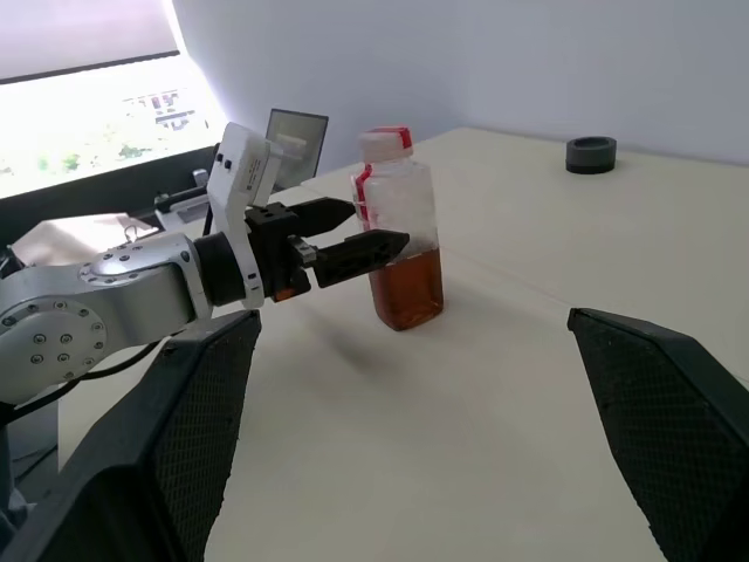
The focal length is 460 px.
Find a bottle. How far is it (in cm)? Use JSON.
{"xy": [393, 193], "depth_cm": 33.1}
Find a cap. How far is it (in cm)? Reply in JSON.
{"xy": [383, 143], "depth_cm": 31.7}
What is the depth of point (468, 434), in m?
0.281
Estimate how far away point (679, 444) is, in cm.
6.7
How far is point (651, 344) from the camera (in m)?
0.074
